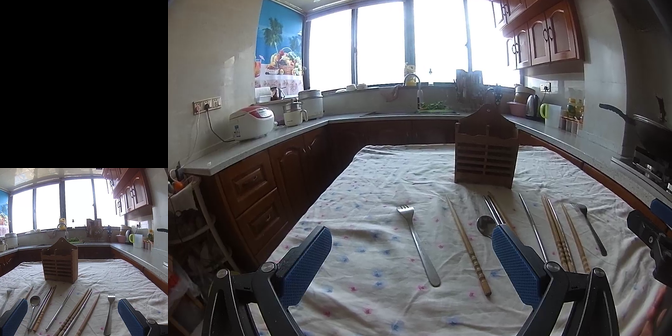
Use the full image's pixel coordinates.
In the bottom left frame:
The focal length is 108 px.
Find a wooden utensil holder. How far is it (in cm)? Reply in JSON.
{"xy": [60, 264], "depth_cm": 43.5}
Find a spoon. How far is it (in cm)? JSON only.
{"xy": [31, 315], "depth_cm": 25.2}
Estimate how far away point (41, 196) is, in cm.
198.6
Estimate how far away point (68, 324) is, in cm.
22.1
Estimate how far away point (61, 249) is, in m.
0.472
